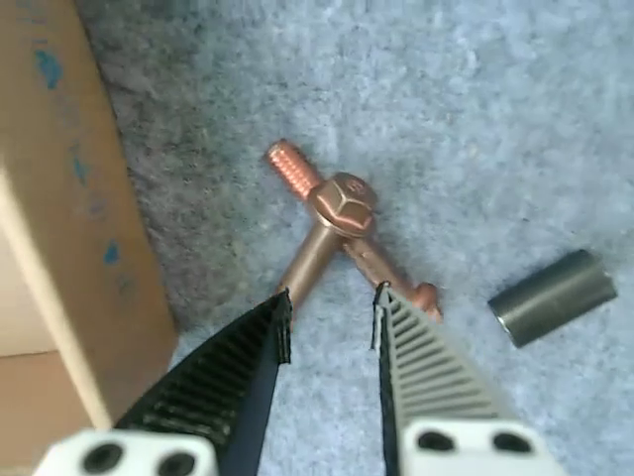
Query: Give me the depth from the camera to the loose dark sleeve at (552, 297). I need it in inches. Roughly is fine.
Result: The loose dark sleeve at (552, 297) sits about 5 inches away.
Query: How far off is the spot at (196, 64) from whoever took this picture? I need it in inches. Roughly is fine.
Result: I'd say 5 inches.
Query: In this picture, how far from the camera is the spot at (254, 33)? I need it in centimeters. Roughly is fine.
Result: Its depth is about 12 centimeters.
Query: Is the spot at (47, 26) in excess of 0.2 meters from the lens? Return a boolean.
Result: False
